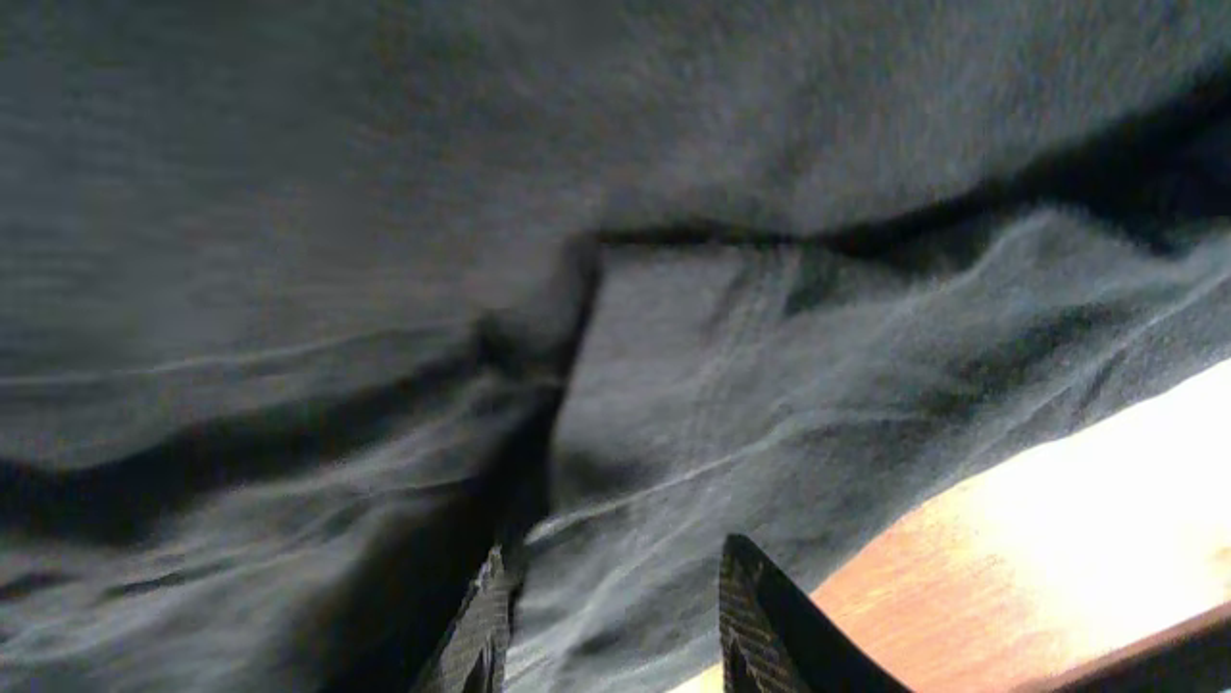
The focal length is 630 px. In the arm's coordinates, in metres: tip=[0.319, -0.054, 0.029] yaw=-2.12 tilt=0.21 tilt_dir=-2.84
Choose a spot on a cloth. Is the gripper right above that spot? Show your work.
Cloth: at (770, 289)
Spot straight below the gripper: (603, 524)
Gap right in the image ≈ 0.023 m
Gap up in the image ≈ 0.041 m
Image right, in the arm's axes = (cos(yaw), sin(yaw)) = (cos(-2.12), sin(-2.12)) = (-0.522, -0.853)
Image up, in the arm's axes = (-sin(yaw), cos(yaw)) = (0.853, -0.522)
Move = gap right * image right + gap up * image up = 0.023 * (-0.522, -0.853) + 0.041 * (0.853, -0.522) = (0.023, -0.041) m
New position = tip + move = (0.319, -0.054) + (0.023, -0.041) = (0.342, -0.095) m
Distance to move = sqrt(0.023^2 + (-0.041)^2) = 0.047 m
Lined up (within 0.02 m)? 0.047 >= 0.02, so no
